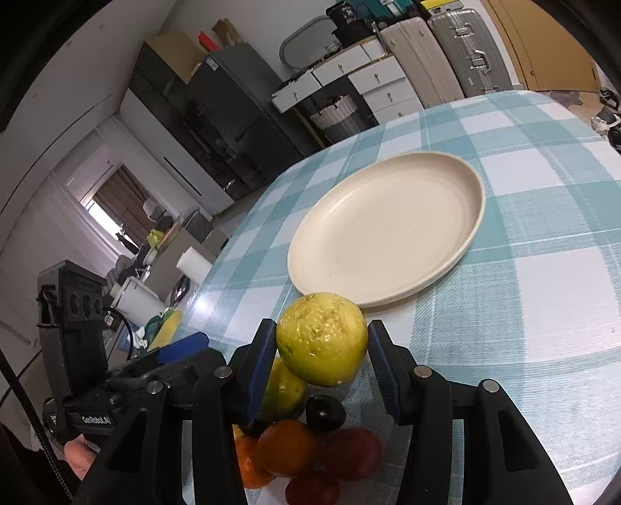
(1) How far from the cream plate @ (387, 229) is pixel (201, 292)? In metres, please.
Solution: 0.364
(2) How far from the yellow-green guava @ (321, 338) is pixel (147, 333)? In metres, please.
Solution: 0.700
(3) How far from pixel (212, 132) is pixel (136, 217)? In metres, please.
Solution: 2.833
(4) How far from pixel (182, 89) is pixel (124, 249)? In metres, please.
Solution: 2.878
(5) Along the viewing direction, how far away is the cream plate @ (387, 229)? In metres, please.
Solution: 0.215
